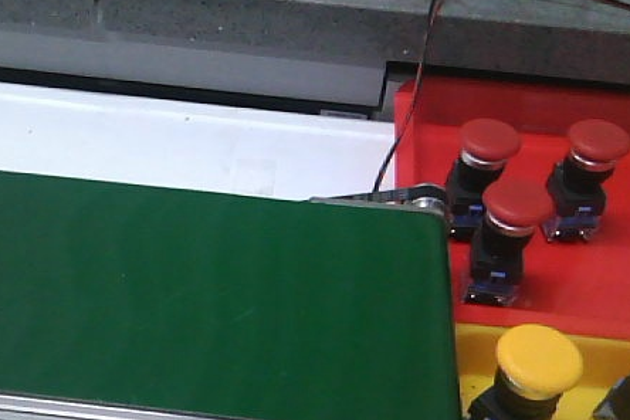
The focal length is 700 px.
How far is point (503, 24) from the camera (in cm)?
48.9
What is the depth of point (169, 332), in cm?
32.9
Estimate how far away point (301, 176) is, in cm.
52.4
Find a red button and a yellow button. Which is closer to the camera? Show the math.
Red button: at (599, 141), depth: about 42.4 cm
Yellow button: at (539, 361), depth: about 31.3 cm
Depths: 31.3 < 42.4
Closer: yellow button
